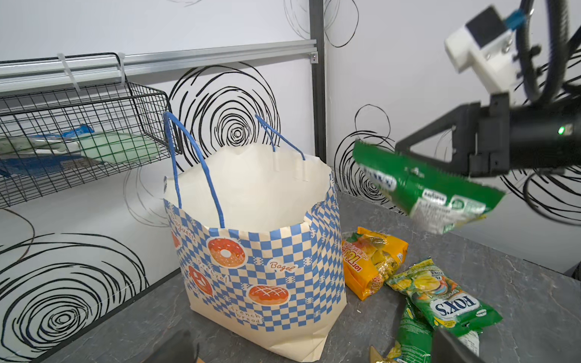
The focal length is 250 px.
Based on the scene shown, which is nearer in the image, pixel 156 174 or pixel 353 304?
pixel 353 304

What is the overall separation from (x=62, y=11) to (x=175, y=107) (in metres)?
0.198

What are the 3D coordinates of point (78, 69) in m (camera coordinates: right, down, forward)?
(-0.324, -0.161, 0.432)

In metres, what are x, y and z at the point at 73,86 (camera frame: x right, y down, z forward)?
(-0.330, -0.135, 0.429)

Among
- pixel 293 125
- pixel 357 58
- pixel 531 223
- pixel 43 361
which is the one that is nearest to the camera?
pixel 43 361

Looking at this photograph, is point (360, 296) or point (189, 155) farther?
point (189, 155)

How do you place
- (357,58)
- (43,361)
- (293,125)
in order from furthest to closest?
(293,125) > (357,58) > (43,361)

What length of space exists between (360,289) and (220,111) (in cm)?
49.9

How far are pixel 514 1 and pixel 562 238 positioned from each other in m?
0.473

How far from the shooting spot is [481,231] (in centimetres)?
61.5

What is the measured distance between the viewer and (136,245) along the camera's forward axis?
58.7 centimetres

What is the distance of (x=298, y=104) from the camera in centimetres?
81.2

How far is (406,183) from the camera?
9.18 inches

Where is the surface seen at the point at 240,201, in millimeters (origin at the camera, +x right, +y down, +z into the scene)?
(-88, 36, 470)

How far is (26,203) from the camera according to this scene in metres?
0.461

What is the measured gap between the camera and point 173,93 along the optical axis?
22.25 inches

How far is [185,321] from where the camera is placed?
0.498m

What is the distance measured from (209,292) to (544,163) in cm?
41.1

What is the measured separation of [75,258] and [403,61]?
82.3 cm

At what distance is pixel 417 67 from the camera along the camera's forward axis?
606 mm

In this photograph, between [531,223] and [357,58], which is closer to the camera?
[531,223]

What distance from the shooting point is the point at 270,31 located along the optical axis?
2.227ft

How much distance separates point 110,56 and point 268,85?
1.180ft
